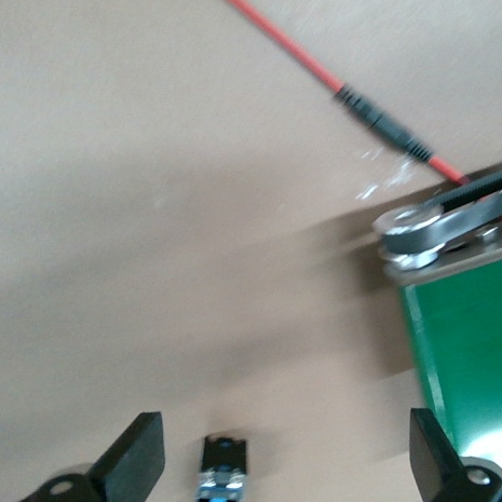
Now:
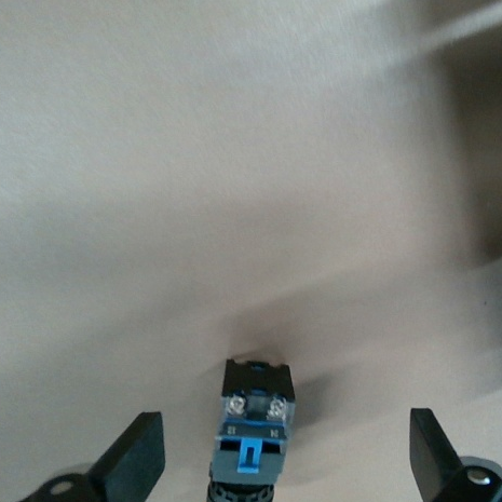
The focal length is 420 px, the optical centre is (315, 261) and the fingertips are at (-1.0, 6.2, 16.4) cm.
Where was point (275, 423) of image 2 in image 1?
[235, 489]
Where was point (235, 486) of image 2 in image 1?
out of view
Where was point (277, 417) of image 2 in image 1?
[236, 485]
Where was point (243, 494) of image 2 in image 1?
out of view
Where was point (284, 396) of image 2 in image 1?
[241, 470]
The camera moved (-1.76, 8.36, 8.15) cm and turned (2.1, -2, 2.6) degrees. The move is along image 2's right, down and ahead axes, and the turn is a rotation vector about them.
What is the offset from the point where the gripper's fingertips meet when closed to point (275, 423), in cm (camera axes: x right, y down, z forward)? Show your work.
Same point in image 1: (235, 489)
Lens distortion: small
Corrected for the turn = (235, 489) rotated by (-2.1, 2, -2.6) degrees = (259, 511)
Shift in y = 511 − 423 = 88 px
Pixels from centre = 511 − 261 = 250 px
Depth = (focal length × move down − pixels from centre × move ahead) ÷ shift = (420 × 8.36 − 250 × 8.15) ÷ 88 = (3511.2 − 2037.5) ÷ 88 = 1473.7 ÷ 88 = 16.7 cm
Right of the camera = (x − centre x) × depth ÷ focal length = (275 − 315) × 16.7 ÷ 420 = -1.6 cm
Down from the camera = (y − centre y) × depth ÷ focal length = (423 − 261) × 16.7 ÷ 420 = 6.4 cm
From the fingertips = (right, down, depth) − fingertips = (-1.6, 6.4, 16.7) − (-1.0, 6.2, 16.4) = (-0.6, 0.2, 0.3) cm
Between the fingers? yes
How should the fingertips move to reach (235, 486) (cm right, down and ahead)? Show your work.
Same point in image 1: out of view, so can't triangulate
Depth ≈ 17.5 cm
Right of the camera = (x − centre x) × depth ÷ focal length = (235 − 315) × 17.5 ÷ 420 = -3.3 cm
Down from the camera = (y − centre y) × depth ÷ focal length = (486 − 261) × 17.5 ÷ 420 = 9.4 cm
From the fingertips = (right, down, depth) − fingertips = (-3.3, 9.4, 17.5) − (-1.0, 6.2, 16.4) = (-2.3, 3.2, 1.1) cm
Between the fingers? no
